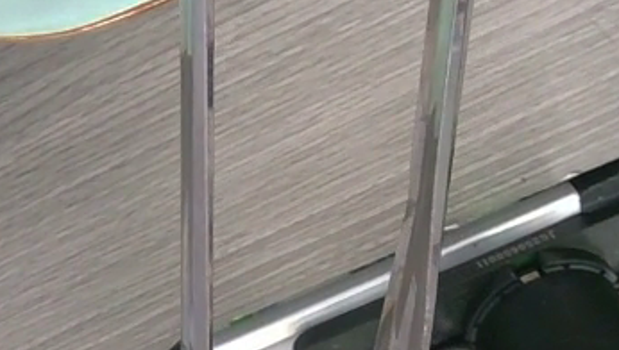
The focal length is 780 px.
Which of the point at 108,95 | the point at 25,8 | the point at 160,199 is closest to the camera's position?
the point at 25,8

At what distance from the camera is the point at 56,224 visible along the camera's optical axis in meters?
0.271

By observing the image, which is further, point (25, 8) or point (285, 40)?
point (285, 40)

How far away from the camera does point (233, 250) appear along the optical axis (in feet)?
0.951

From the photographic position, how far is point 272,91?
0.260 m

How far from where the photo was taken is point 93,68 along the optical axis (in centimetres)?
24.6

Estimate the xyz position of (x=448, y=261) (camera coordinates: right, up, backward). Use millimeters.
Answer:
(55, -35, -307)

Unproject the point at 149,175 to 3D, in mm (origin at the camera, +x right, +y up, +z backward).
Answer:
(-55, -1, -268)

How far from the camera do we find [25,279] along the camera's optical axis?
0.281 meters

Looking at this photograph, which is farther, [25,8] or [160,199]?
[160,199]

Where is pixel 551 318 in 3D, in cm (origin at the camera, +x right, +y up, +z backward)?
(8.8, -5.2, -27.7)

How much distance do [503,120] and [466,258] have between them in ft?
0.191

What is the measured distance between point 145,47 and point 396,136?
0.091 m

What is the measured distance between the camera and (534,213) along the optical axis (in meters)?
0.302

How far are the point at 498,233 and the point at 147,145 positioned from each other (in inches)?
5.44

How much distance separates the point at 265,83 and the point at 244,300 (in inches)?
3.64

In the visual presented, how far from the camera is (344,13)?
0.250 m

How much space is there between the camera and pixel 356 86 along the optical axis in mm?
264

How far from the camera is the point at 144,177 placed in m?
0.268

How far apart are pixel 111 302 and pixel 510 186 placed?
6.25 inches

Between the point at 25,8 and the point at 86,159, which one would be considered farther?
the point at 86,159

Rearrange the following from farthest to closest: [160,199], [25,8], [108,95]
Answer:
[160,199] > [108,95] > [25,8]

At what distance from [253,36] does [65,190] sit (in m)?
0.083
